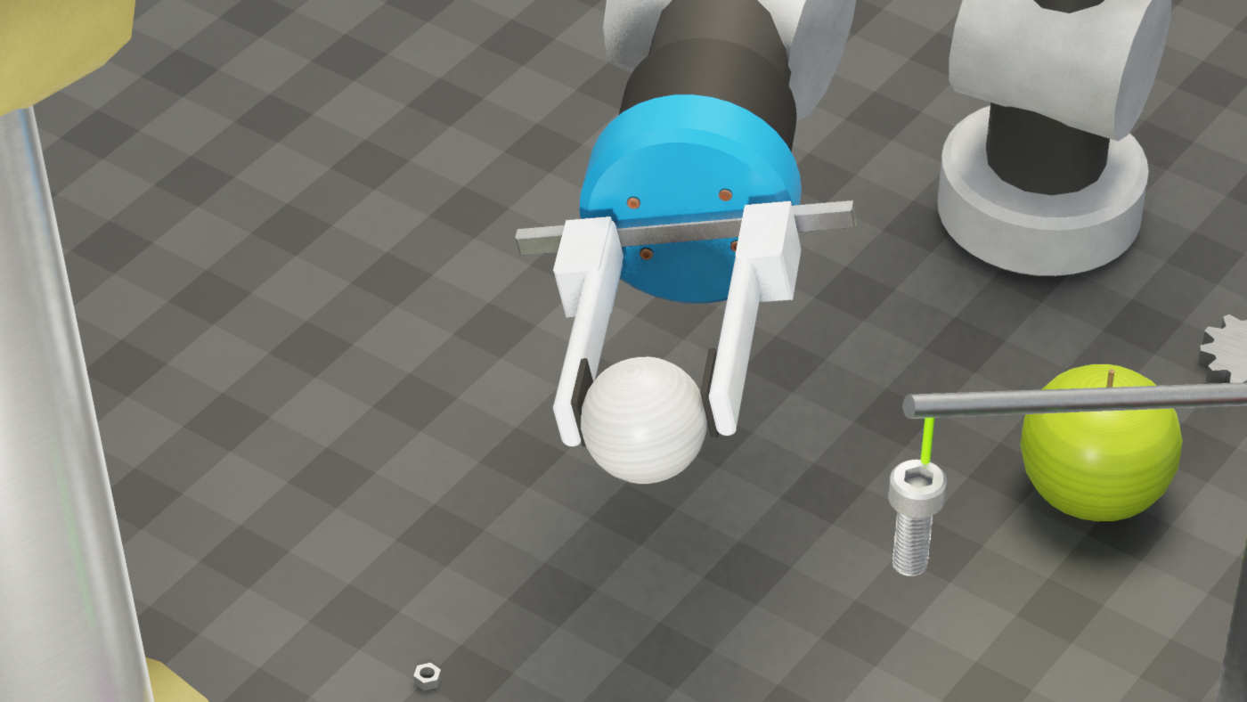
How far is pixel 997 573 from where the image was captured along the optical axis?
1.514 m

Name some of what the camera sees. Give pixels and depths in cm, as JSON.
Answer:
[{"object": "ball", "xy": [643, 420], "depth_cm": 121.1}]

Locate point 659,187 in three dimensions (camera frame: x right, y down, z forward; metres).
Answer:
(0.013, -0.059, 1.310)

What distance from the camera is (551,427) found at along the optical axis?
1.574 m

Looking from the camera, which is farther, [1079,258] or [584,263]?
[1079,258]

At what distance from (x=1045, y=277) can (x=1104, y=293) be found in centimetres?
2.8

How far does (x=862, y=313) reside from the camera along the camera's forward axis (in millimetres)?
1632

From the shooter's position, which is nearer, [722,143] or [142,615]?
[722,143]

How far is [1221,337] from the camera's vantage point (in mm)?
1612

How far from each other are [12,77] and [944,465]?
68.8 centimetres

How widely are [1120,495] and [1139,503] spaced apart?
0.012 meters

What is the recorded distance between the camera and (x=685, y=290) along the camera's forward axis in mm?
1338

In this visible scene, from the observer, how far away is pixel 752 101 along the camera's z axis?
52.44 inches

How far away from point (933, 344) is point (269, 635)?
0.335 metres

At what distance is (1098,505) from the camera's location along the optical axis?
1.507 meters

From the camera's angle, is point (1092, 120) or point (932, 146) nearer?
point (1092, 120)

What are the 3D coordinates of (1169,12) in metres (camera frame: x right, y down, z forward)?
(0.243, -0.151, 1.620)

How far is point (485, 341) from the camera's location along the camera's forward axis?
63.53 inches
